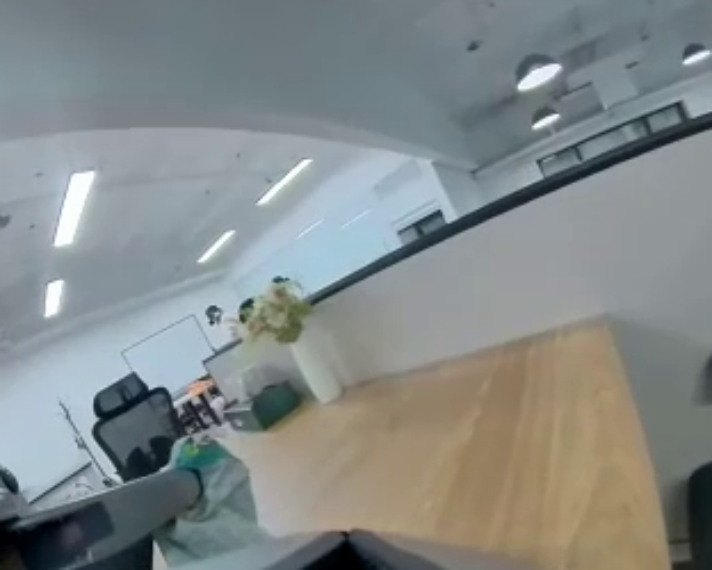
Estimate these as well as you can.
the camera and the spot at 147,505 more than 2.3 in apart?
yep
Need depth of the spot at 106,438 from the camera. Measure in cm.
about 149.6 cm
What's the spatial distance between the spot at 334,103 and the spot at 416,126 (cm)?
about 167.7 cm
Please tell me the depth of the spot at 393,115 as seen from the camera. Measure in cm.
about 359.6 cm
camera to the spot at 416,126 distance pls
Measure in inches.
about 159.4 in
